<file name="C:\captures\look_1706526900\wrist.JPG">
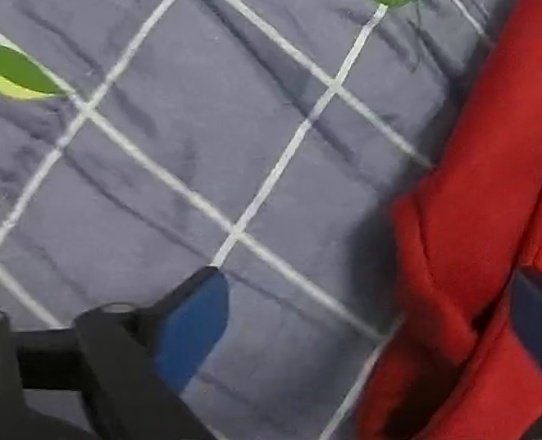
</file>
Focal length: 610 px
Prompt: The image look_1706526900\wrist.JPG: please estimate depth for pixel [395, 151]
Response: 9.3 in

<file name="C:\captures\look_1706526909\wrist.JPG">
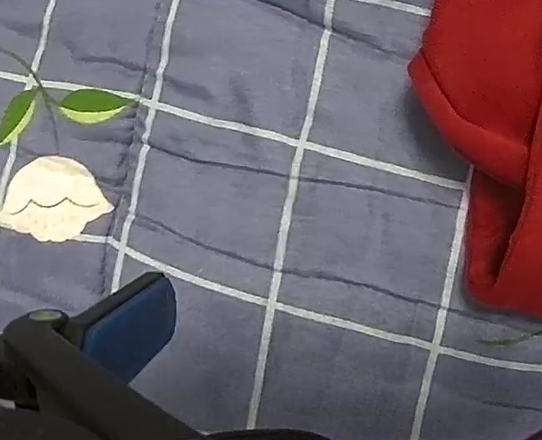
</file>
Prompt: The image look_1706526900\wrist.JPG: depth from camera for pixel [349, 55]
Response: 9.1 in

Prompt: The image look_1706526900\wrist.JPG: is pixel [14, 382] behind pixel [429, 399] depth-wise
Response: no

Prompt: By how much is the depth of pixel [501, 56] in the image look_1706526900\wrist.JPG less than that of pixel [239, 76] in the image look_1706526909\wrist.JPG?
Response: 1.6 in

